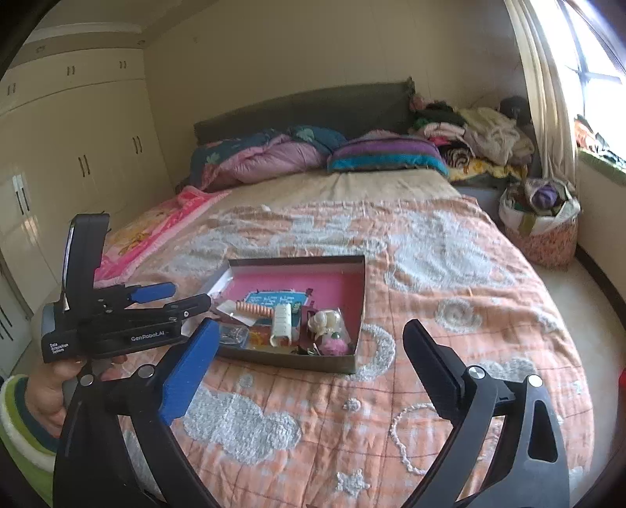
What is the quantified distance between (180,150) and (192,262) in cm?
251.7

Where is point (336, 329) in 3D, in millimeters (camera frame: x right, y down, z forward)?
(32, 92, 293)

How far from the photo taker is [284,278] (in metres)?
0.478

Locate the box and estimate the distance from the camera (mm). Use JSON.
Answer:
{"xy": [297, 260], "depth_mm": 479}

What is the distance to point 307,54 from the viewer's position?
1.678 meters

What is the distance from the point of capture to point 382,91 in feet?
5.352

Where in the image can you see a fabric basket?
[544, 219]

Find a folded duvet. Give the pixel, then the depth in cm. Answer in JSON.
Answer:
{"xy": [274, 156], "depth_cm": 133.9}

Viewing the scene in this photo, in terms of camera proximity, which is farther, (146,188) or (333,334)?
(146,188)

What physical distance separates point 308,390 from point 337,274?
0.240 m

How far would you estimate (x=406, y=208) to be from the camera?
68.1 centimetres

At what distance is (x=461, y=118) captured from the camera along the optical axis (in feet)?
4.285

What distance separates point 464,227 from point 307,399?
0.541m

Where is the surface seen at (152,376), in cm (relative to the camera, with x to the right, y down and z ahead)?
(-5.8, 4.4, 6.5)

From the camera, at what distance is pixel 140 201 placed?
86.75 inches

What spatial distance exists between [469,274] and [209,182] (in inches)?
56.70

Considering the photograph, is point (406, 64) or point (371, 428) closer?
point (371, 428)

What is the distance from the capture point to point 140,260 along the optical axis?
71.0 centimetres

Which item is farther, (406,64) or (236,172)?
(406,64)

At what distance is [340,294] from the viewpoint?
1.346 feet
